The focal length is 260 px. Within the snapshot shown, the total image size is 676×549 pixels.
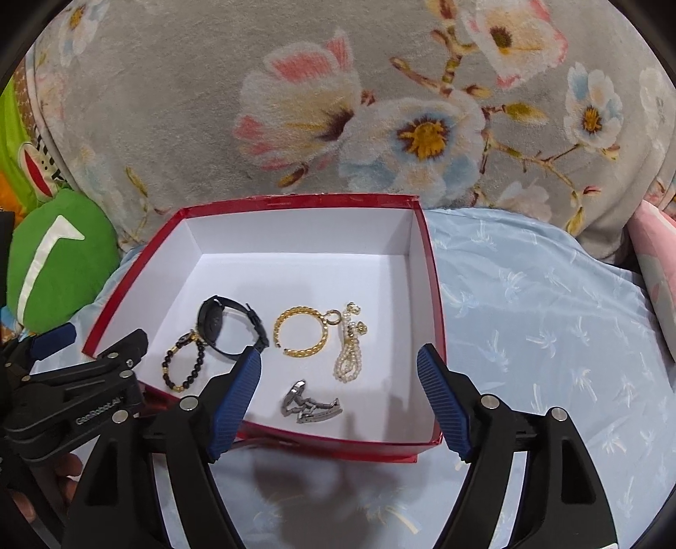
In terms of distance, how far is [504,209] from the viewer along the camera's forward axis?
380mm

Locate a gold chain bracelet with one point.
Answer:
[301, 332]

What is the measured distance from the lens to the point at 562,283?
28.5cm

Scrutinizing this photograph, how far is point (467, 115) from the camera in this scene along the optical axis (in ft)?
0.866

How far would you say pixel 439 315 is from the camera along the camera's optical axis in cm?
16.7

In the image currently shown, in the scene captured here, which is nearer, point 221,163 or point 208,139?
point 208,139

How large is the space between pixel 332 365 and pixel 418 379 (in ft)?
0.268

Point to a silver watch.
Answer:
(311, 406)

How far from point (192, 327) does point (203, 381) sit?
78mm

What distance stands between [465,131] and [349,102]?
16.1 centimetres

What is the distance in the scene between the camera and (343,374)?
229 mm

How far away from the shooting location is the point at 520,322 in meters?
0.267

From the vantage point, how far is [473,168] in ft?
1.106

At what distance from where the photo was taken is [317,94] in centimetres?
25.9

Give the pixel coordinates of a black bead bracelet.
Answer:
(181, 363)

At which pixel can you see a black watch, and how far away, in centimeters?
[230,330], 27.8 centimeters

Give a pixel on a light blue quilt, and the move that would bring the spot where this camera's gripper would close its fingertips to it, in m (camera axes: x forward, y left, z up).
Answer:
(549, 312), offset (0.138, -0.279, -0.002)

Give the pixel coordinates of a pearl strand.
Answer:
(350, 353)

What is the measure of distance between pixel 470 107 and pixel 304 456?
431mm

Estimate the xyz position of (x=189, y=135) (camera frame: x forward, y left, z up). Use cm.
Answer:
(29.0, 21.7, 21.5)

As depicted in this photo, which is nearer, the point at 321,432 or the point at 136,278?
the point at 321,432

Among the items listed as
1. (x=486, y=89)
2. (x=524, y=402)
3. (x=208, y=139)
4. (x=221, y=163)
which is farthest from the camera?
(x=221, y=163)

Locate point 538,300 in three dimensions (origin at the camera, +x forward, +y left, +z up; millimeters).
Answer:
(277, -265, -23)
